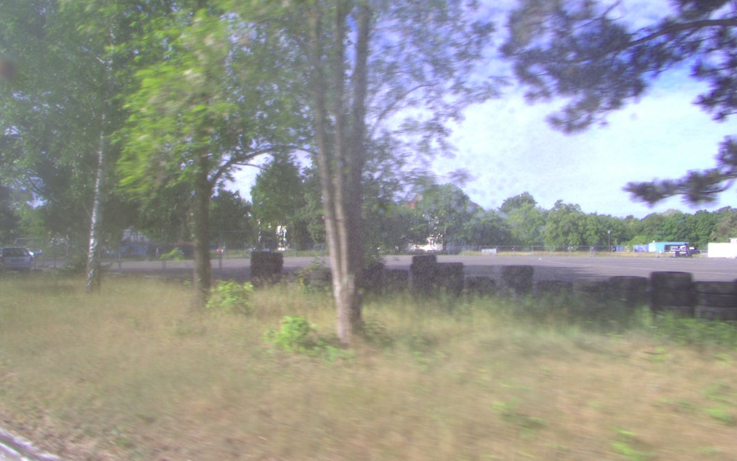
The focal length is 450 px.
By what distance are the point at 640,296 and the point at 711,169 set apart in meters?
2.53

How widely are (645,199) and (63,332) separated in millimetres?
8700

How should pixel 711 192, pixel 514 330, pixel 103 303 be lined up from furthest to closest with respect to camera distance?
pixel 103 303, pixel 711 192, pixel 514 330

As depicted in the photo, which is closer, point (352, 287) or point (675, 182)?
point (352, 287)

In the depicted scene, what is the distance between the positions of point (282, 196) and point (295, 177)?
0.48 metres

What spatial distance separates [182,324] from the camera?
6.66 metres

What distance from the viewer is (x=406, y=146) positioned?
200 inches

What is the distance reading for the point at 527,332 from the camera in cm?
624

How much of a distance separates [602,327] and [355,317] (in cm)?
406

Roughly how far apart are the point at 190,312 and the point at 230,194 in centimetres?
227

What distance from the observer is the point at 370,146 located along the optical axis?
5.75 meters

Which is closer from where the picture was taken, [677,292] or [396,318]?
[396,318]

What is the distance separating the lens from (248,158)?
856cm

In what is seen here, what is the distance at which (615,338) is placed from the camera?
5902 mm

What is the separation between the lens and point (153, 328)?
250 inches

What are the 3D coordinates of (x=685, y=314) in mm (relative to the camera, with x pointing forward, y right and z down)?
(7528, 5124, 1307)

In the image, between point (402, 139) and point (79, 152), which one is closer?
point (402, 139)

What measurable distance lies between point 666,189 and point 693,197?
34 centimetres

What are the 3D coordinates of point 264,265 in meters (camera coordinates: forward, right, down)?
(13.18, -3.10, 1.00)

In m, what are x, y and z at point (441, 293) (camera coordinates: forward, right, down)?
(8.56, 1.38, 1.15)

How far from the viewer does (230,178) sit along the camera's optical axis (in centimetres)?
844

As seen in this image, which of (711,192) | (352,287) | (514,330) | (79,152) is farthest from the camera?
(79,152)

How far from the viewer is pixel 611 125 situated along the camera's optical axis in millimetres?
6291
